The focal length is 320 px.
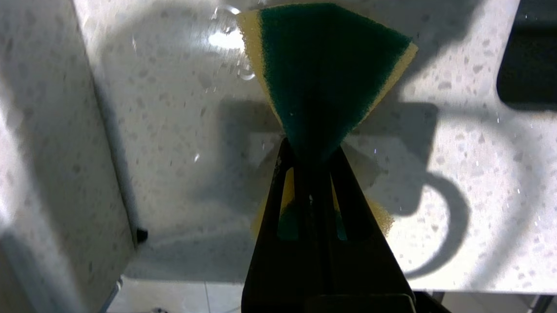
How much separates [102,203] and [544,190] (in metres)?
0.19

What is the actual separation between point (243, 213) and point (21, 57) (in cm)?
10.1

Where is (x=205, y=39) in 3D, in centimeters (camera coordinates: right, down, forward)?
(-2.7, -4.4, 11.8)

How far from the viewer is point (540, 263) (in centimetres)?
15.4

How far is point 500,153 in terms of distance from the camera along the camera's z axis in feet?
0.43

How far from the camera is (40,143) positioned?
4.01 inches

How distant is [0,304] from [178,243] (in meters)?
0.07

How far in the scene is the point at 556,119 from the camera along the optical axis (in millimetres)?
123

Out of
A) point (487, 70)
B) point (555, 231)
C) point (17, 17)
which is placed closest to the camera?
point (17, 17)

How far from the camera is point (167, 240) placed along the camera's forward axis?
0.530ft

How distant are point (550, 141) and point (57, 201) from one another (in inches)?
7.48

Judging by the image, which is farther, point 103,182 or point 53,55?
point 103,182

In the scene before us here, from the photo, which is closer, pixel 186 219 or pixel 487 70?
pixel 487 70

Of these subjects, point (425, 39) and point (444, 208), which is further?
point (444, 208)

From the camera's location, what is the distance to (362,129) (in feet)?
0.42

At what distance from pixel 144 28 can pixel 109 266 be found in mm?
103

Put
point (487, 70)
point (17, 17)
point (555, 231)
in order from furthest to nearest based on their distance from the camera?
point (555, 231), point (487, 70), point (17, 17)

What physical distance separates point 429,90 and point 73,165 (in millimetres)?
137

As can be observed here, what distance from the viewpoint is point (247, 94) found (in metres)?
0.13

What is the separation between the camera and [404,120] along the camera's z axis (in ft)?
0.41

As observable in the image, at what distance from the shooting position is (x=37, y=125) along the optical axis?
3.96 inches

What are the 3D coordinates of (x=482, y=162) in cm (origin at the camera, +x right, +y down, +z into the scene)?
(8.6, 0.2, 13.2)

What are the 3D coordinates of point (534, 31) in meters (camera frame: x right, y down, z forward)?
(0.090, -0.044, 0.110)
